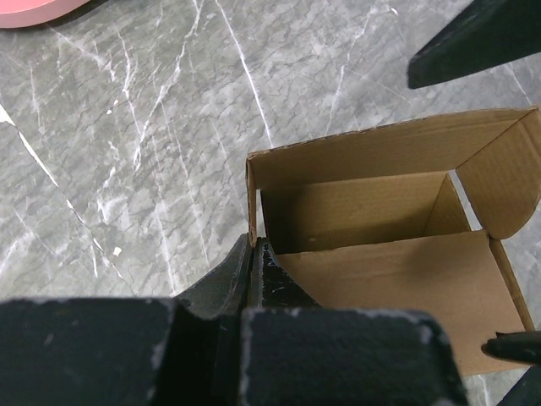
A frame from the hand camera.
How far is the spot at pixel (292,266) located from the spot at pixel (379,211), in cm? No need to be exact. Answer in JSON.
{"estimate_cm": 6}

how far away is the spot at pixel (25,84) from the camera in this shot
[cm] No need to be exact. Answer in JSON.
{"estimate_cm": 29}

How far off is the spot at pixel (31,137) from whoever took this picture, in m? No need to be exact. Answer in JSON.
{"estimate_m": 0.28}

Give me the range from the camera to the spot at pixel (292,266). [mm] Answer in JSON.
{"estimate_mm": 152}

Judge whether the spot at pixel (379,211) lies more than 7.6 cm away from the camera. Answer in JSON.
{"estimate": true}

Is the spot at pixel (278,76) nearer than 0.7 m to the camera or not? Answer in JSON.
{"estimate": true}

